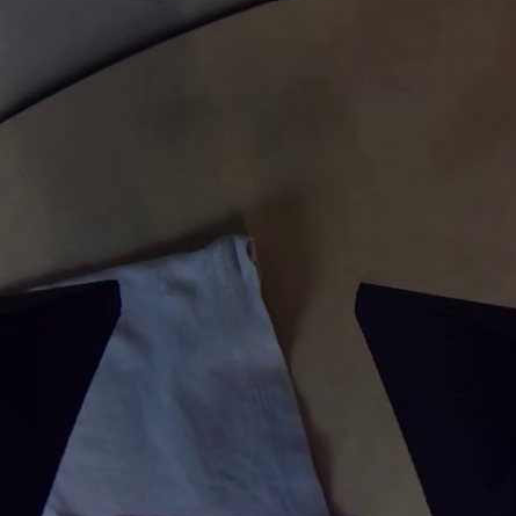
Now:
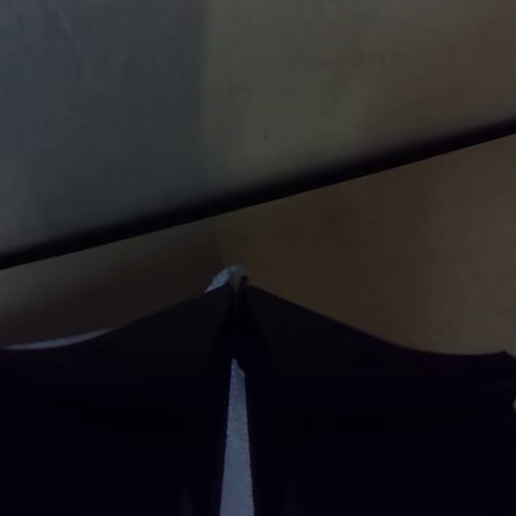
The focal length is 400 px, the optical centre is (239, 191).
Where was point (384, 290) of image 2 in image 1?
[353, 89]
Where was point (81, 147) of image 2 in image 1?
out of view
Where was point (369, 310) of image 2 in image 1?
[339, 108]
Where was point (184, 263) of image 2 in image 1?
[154, 81]
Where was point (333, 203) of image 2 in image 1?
[296, 11]
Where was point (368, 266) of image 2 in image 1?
[335, 65]
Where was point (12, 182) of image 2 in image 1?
out of view
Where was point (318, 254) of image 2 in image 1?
[283, 57]
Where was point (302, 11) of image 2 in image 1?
out of view
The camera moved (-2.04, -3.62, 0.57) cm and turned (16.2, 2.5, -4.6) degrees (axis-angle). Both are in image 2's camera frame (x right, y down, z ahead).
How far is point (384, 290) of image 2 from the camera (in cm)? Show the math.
In image 1: (353, 89)
Lens distortion: too large to triangulate
Depth by eye ≈ 16.2 cm
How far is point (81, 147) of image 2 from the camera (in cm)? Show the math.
In image 1: out of view, so can't triangulate
Depth by eye ≈ 14.7 cm
